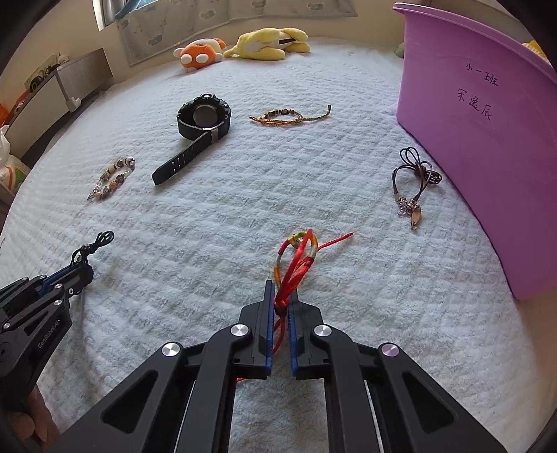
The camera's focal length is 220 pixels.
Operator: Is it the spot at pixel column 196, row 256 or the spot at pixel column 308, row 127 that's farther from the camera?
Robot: The spot at pixel column 308, row 127
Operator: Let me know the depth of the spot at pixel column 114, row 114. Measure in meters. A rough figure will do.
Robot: 0.37 metres
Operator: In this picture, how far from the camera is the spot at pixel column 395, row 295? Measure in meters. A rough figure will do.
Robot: 0.12 metres
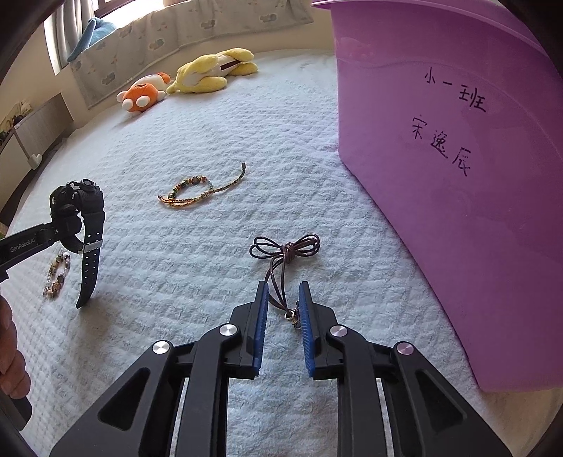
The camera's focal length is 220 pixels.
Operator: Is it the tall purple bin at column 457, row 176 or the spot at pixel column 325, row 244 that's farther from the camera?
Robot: The spot at pixel column 325, row 244
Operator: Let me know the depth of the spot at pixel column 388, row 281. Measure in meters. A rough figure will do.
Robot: 0.15 metres
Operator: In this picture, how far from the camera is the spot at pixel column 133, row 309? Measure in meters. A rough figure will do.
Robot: 0.14 metres
